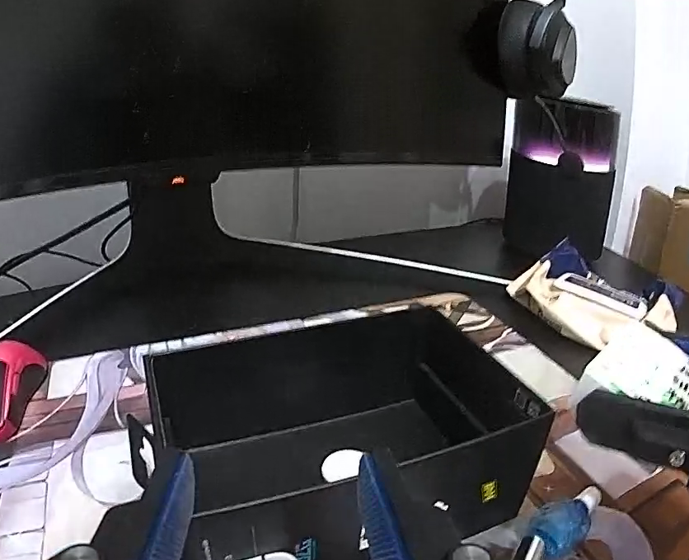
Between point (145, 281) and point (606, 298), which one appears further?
point (145, 281)

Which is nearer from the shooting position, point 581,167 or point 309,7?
point 309,7

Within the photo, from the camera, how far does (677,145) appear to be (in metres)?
0.667

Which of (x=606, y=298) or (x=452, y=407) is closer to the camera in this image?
(x=452, y=407)

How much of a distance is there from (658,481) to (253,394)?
0.264 meters

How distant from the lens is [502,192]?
77.1 cm

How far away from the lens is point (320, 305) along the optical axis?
18.14 inches

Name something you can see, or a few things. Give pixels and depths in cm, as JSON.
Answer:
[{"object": "black open container", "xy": [444, 434], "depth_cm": 30.2}]

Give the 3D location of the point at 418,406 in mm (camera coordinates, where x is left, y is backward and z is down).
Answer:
(-50, -327, 83)

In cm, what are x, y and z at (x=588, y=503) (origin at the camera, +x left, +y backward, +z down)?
(-13.7, -23.2, 11.5)

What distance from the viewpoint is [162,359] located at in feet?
0.824

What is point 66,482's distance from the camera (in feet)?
0.800

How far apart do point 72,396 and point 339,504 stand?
238 mm

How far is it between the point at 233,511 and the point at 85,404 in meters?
0.206

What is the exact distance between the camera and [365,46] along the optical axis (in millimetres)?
375

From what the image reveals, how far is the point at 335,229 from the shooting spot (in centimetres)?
64.3

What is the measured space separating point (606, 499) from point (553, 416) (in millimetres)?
93

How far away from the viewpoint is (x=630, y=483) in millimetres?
260
